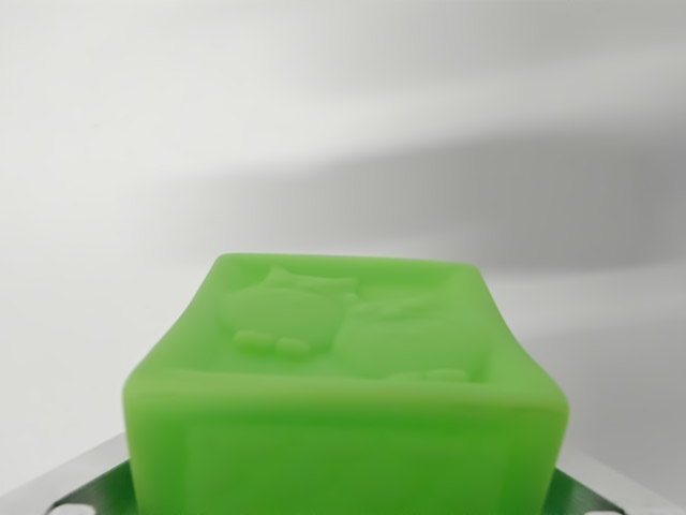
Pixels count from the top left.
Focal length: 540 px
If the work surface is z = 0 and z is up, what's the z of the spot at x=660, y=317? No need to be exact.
0.00 m
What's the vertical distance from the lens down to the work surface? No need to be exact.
0.23 m
